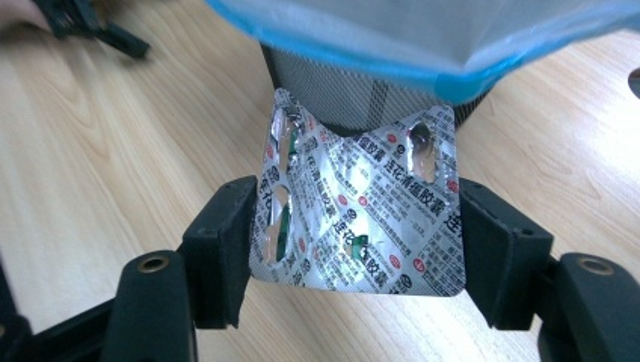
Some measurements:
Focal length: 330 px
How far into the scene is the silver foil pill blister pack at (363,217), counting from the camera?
8.7 centimeters
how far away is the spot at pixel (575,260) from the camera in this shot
6.5 centimeters
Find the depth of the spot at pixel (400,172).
8.8 centimeters
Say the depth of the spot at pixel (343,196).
9.0 centimeters
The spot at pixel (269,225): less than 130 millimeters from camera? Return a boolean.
true
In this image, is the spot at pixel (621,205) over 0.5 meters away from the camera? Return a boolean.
false
